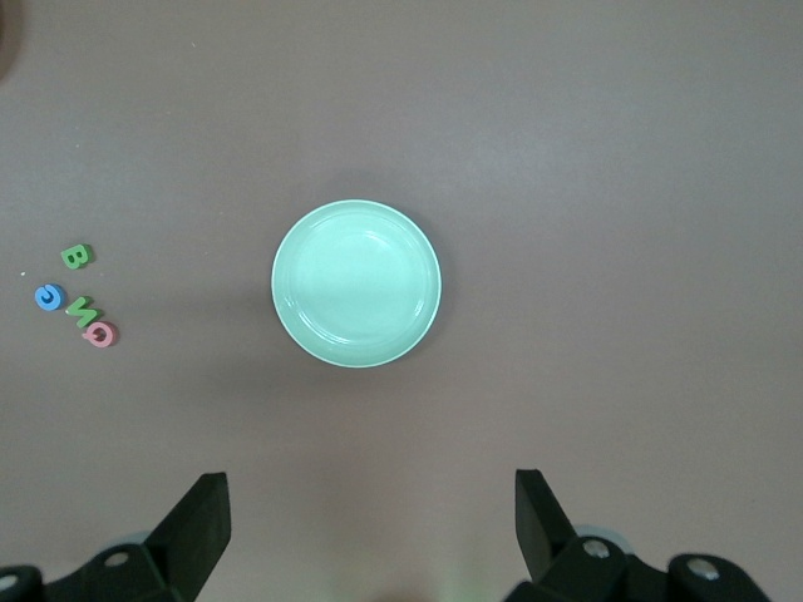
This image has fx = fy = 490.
Prompt: Align with the mint green plate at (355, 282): left or right?
Response: Left.

Prompt: Still short of the mint green plate after the jaws advance 0.2 m straight ahead? True or false?
Response: True.

Prompt: In this camera frame, is the mint green plate above or below where the gripper is pointing, i.e. should it move up or down?
Response: Up.

